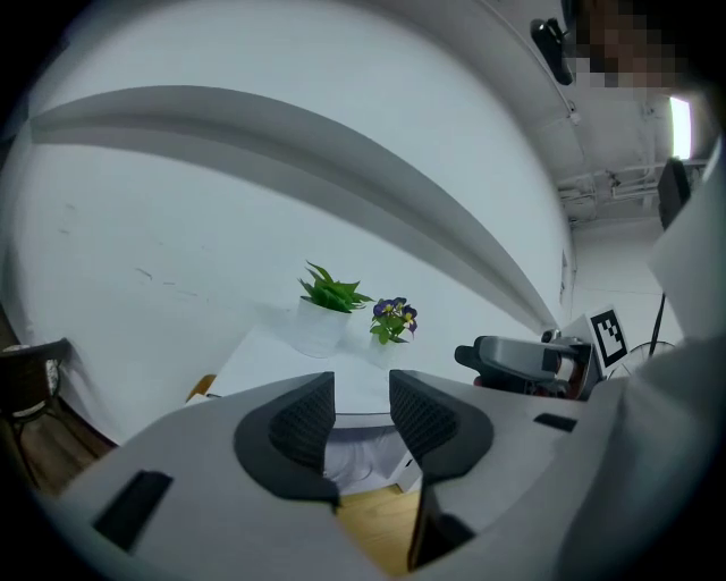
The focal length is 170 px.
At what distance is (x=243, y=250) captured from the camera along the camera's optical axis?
1.293ft

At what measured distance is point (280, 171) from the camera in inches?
16.03

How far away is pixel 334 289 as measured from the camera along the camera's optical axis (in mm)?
297

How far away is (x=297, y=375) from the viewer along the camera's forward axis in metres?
0.236

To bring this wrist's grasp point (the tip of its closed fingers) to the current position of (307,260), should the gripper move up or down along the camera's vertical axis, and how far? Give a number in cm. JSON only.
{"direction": "up", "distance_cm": 13.7}

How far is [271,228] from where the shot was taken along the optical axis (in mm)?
416

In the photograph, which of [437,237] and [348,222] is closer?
[348,222]

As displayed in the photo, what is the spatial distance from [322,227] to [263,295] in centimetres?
25.0

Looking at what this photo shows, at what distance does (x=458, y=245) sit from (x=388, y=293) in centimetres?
39.6

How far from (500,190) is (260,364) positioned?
94.0 cm

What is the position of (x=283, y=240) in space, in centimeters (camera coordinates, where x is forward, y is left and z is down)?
(43.0, 21.9, -13.8)

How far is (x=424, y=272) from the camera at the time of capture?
1.984 feet

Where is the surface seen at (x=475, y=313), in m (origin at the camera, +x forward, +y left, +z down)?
(0.740, -0.544, 0.112)

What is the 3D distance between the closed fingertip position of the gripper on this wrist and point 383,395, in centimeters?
18.7

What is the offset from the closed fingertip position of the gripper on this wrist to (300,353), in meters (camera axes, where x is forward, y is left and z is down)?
(0.199, 0.131, 0.068)

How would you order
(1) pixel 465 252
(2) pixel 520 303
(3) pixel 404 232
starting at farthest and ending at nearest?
(2) pixel 520 303, (1) pixel 465 252, (3) pixel 404 232

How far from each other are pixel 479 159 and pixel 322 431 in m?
0.837

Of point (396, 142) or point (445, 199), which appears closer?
point (396, 142)

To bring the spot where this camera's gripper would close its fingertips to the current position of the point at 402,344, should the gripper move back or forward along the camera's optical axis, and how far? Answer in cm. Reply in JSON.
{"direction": "forward", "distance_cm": 24.6}

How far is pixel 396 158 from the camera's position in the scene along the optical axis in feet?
1.193

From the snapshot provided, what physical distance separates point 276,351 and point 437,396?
0.996 feet

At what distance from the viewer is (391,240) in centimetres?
54.7

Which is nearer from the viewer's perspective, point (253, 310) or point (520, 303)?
point (253, 310)

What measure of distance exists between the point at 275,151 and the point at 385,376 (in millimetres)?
668

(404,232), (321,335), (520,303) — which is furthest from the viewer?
(520,303)

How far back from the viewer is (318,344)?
0.306 m

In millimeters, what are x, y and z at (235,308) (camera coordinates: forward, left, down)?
(396, 344, 47)
